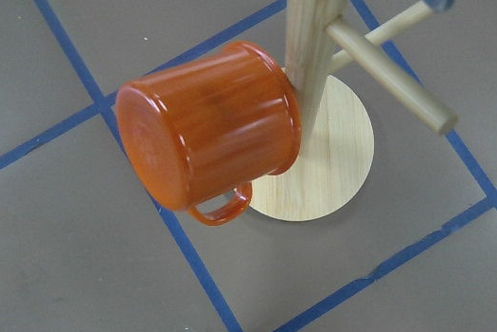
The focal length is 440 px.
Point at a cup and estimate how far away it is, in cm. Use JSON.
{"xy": [209, 124], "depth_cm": 20.0}
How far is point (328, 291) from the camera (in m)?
0.356
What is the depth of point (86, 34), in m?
0.383
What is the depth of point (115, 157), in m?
0.369
